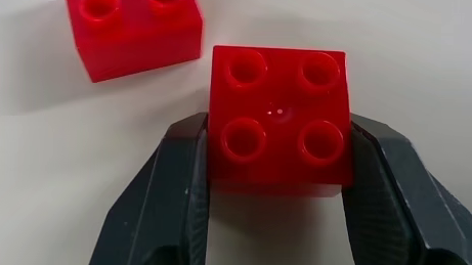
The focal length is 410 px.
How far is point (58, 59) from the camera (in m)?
0.125
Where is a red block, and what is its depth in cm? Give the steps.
Pixel: (277, 117)
Edges: (208, 118), (351, 123)
Span in pixels = sqrt((351 - 208)**2 + (123 - 118)**2) = 143 px
True span ~ 3.3 cm
Depth = focal length * true span / span in pixels = 410 * 3.3 / 143 = 9.5 cm
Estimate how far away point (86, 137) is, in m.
0.115
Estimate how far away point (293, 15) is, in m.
0.126
